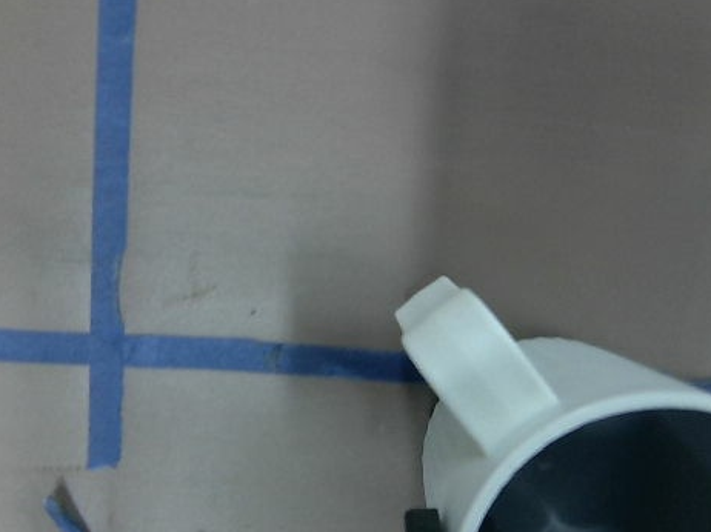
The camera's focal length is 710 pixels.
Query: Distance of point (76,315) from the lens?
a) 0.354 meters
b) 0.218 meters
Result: b
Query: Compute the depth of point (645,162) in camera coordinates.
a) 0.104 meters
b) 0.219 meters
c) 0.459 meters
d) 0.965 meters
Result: b
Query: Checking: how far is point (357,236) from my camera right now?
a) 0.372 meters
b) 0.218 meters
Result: b
